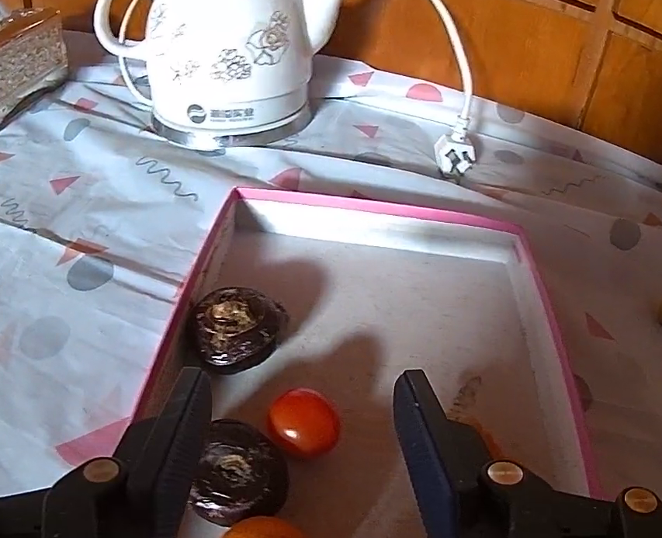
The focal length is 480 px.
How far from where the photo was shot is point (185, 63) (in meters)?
0.342

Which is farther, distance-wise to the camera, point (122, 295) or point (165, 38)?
point (165, 38)

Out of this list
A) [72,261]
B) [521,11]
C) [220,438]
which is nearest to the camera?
[220,438]

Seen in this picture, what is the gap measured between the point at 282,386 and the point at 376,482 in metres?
0.063

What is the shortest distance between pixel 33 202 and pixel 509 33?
1.534ft

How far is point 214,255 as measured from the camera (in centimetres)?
25.9

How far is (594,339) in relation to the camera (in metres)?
0.268

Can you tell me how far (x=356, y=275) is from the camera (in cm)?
28.1

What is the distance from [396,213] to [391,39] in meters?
0.270

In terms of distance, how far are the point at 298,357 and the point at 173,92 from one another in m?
0.258

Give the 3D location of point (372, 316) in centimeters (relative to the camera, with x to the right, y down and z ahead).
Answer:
(2.3, 2.6, 25.8)

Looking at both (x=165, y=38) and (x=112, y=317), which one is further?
(x=165, y=38)

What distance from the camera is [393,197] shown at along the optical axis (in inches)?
12.94

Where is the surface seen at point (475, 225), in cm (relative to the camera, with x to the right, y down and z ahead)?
(9.1, -2.7, 29.1)

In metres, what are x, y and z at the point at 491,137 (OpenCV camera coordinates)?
(0.165, -0.131, 0.453)

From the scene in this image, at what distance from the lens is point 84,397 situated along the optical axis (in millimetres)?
202

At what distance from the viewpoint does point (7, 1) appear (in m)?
0.529

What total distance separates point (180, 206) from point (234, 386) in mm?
149

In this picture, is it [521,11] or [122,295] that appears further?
[521,11]

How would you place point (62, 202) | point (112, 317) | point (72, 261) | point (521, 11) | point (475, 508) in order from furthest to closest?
point (521, 11), point (62, 202), point (72, 261), point (112, 317), point (475, 508)

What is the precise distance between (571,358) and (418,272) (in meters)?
0.108

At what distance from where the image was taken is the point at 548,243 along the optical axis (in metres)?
0.324

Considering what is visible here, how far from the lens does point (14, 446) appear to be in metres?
0.173
